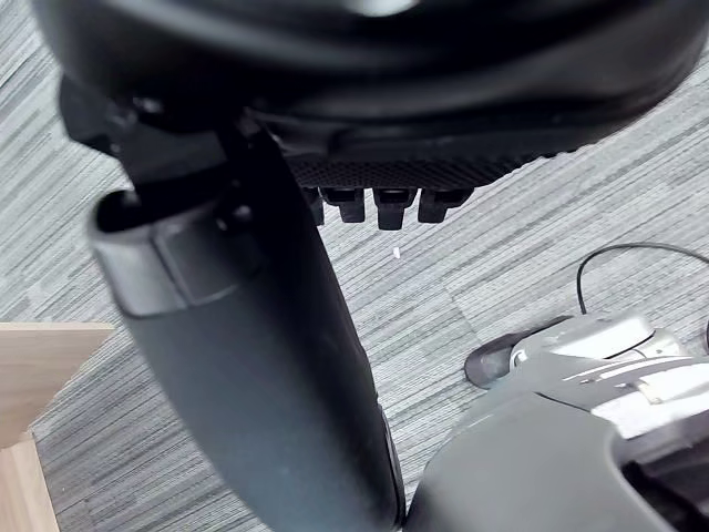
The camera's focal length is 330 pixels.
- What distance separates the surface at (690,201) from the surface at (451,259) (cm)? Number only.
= 35.7
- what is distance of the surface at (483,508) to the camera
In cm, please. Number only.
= 8.8
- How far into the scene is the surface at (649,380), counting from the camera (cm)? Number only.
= 8.9
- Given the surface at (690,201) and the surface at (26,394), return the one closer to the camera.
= surface at (690,201)
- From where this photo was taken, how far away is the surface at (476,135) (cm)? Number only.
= 5.5
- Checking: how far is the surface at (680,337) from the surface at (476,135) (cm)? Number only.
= 64.8
